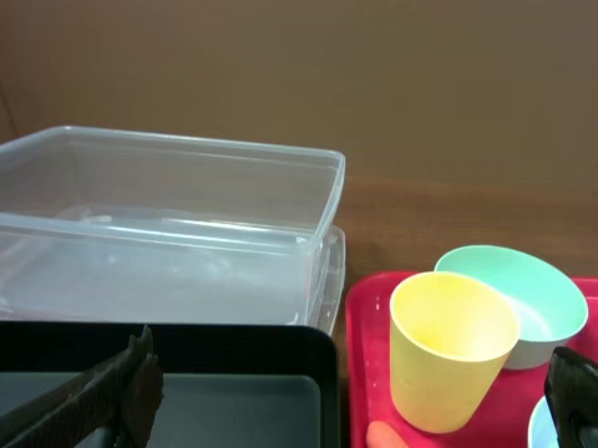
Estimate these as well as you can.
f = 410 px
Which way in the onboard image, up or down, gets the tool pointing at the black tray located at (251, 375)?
down
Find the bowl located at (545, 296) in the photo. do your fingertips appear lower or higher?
lower
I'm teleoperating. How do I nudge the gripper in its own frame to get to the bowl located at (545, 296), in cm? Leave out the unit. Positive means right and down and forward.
(17.5, 14.7, 23.0)
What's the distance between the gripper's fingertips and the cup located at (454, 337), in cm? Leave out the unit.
20.7
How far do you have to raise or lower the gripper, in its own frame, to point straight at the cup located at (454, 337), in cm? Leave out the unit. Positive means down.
12.3
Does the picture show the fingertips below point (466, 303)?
yes
